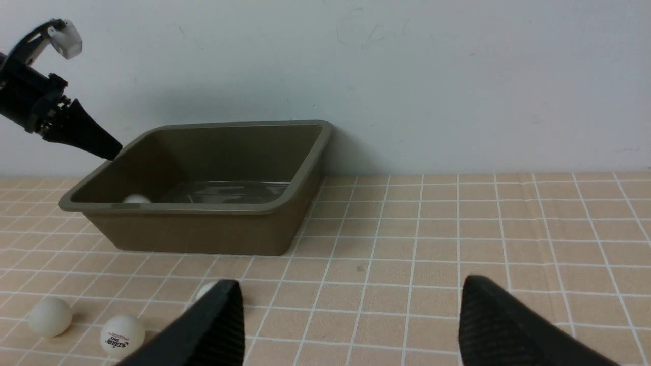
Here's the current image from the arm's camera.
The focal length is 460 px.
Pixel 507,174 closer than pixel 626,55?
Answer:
no
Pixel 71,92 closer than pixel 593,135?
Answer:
no
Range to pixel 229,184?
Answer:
about 72.4 cm
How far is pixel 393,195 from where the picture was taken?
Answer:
about 63.3 cm
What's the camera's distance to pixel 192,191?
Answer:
about 72.6 cm
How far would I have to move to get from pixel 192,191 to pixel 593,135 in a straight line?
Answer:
about 57.4 cm
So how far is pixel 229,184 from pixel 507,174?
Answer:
about 41.4 cm
